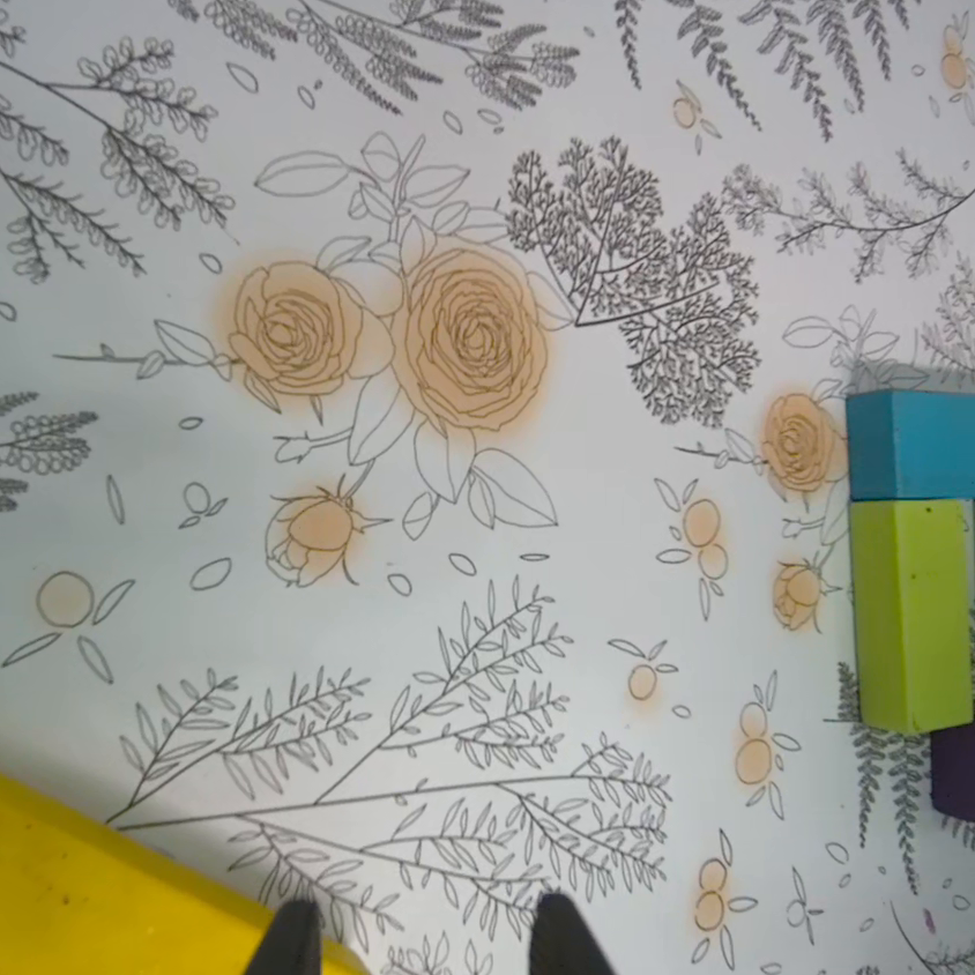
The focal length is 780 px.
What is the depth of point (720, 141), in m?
0.212
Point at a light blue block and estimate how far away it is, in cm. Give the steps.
Pixel: (937, 446)
Opposite edges: (960, 394), (961, 498)
Span in pixels = √((961 − 960)² + (498 − 394)²) = 104 px
Actual span ≈ 2.8 cm
Depth = focal length × actual span / span in pixels = 780 × 2.8 / 104 = 21.0 cm
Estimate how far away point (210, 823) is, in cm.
14.7
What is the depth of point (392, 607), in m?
0.165
